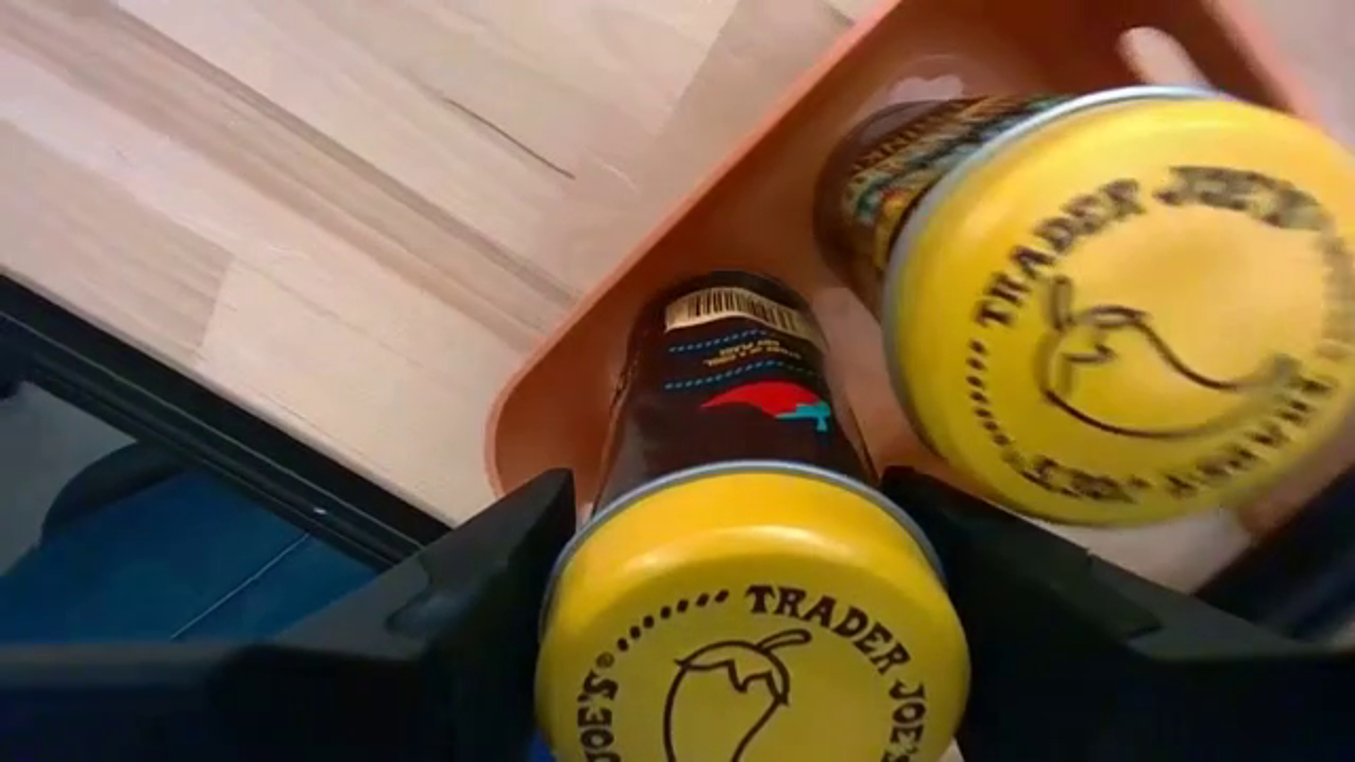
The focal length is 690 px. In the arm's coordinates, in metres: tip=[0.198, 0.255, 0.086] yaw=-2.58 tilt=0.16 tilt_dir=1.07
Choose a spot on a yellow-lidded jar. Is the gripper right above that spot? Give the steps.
Yellow-lidded jar: at (752, 614)
Spot straight below the gripper: (737, 497)
Offset right in the picture ≈ 0.004 m
Offset up in the picture ≈ 0.012 m, ignoring height (the point only appears below the landing spot because of the viewpoint)
Picture right, in the arm's axes = (cos(yaw), sin(yaw)) = (cos(-2.58), sin(-2.58)) = (-0.846, -0.533)
Picture up, in the arm's axes = (-sin(yaw), cos(yaw)) = (0.533, -0.846)
Move = offset right × picture right + offset up × picture up = 0.004 × (-0.846, -0.533) + 0.012 × (0.533, -0.846) = (0.003, -0.012) m
Goal = tip + move = (0.198, 0.255) + (0.003, -0.012) = (0.201, 0.243) m
Distance to move = √(0.003² + (-0.012)²) = 0.012 m
Lined up (within 0.02 m)? 0.012 < 0.02, so yes
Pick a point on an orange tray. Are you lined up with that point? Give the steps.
Orange tray: at (699, 214)
Spot straight below the gripper: (737, 497)
Offset right in the picture ≈ -0.016 m
Offset up in the picture ≈ 0.028 m
Picture right, in the arm's axes = (cos(yaw), sin(yaw)) = (cos(-2.58), sin(-2.58)) = (-0.846, -0.533)
Picture up, in the arm's axes = (-sin(yaw), cos(yaw)) = (0.533, -0.846)
Move = offset right × picture right + offset up × picture up = -0.016 × (-0.846, -0.533) + 0.028 × (0.533, -0.846) = (0.028, -0.015) m
Goal = tip + move = (0.198, 0.255) + (0.028, -0.015) = (0.226, 0.240) m
Distance to move = √(0.028² + (-0.015)²) = 0.032 m
Lined up (within 0.02 m)? 0.032 ≥ 0.02, so no
